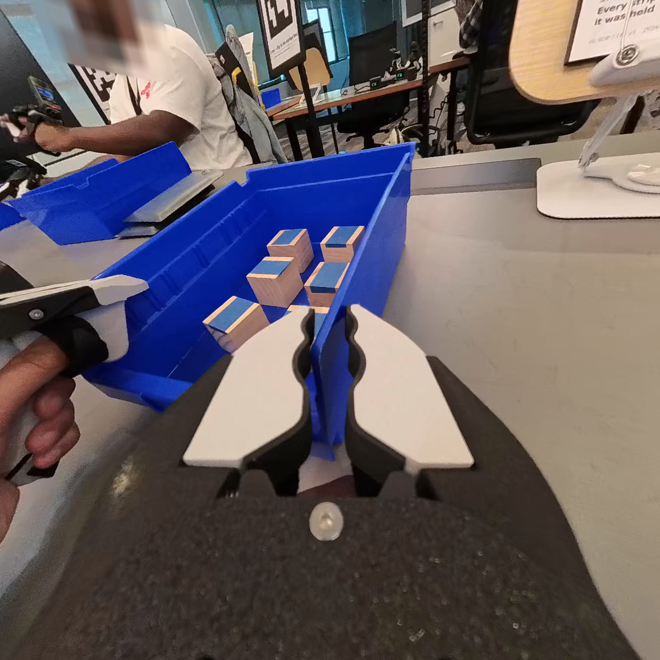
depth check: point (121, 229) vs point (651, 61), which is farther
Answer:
point (121, 229)
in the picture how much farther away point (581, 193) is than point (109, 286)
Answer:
12.9 centimeters
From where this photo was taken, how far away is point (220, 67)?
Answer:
102.8 centimeters
